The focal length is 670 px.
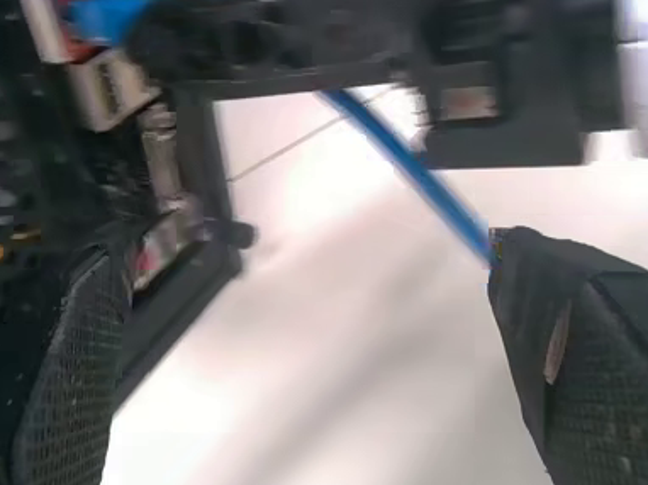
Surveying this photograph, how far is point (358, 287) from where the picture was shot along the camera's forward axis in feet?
0.816

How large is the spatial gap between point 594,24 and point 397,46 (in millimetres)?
28

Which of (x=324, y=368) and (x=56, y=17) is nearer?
(x=56, y=17)

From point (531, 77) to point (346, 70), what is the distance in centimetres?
3.1

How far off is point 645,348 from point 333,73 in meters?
0.066

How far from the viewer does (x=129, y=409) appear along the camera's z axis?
0.701 ft

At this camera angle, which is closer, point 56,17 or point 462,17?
point 462,17

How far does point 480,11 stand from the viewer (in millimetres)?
94

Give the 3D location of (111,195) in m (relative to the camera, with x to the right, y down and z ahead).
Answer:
(-0.059, -0.013, 0.180)

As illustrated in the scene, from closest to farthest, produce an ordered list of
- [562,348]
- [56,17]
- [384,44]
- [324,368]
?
[562,348], [384,44], [56,17], [324,368]

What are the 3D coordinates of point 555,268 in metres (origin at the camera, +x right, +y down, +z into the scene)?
(0.029, 0.003, 0.089)

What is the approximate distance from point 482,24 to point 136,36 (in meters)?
0.073

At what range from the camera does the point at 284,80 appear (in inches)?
4.68

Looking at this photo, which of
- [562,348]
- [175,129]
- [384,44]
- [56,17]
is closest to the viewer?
[562,348]

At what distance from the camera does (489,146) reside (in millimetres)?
104

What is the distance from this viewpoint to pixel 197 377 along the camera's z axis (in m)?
0.222

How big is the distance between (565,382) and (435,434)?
128mm

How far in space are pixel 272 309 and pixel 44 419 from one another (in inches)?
7.01

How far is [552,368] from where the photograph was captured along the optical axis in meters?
0.087

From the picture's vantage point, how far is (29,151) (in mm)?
149

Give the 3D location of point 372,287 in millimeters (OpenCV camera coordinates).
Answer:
(17, 16, 248)

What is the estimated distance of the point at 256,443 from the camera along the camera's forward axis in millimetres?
204

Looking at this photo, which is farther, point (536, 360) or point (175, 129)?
point (175, 129)
